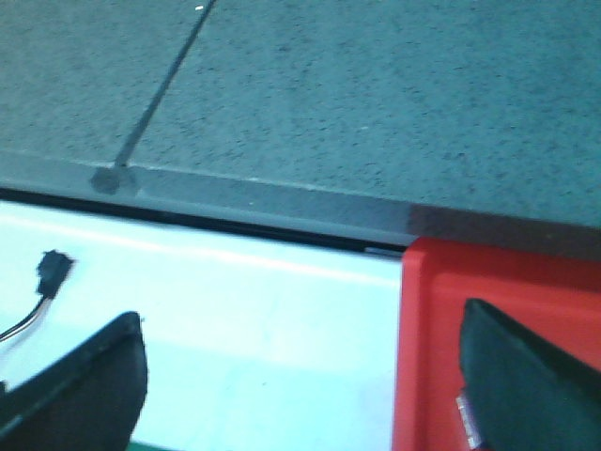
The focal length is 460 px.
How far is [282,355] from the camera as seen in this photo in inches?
13.42

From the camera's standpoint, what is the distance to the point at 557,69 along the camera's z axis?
0.35 meters

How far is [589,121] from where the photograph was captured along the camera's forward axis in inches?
12.50

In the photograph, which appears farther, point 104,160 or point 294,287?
point 294,287

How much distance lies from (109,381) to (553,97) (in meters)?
0.34

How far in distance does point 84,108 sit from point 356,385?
0.30m

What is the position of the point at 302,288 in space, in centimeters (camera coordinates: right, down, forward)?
(0.4, 5.9, 36.9)

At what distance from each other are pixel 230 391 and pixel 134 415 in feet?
0.78

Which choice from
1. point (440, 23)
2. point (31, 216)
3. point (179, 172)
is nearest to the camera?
point (179, 172)

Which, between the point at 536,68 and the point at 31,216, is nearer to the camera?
the point at 536,68

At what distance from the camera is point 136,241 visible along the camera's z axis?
40.9 centimetres

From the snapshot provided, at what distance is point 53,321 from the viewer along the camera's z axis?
0.37 meters

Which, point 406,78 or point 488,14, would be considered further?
point 488,14

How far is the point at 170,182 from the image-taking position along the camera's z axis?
340 millimetres

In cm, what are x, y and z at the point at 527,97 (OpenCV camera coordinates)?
(16.5, -8.4, 33.5)

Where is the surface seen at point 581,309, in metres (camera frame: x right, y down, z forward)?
(0.203, 0.067, 0.333)

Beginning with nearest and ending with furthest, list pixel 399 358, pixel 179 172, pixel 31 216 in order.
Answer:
pixel 399 358 < pixel 179 172 < pixel 31 216

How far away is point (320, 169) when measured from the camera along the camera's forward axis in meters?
0.31

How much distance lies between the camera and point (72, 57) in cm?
41.0

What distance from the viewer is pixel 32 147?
35.1cm

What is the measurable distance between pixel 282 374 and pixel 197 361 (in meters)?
0.06

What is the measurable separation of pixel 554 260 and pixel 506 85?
0.13 meters

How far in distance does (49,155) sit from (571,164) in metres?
0.36
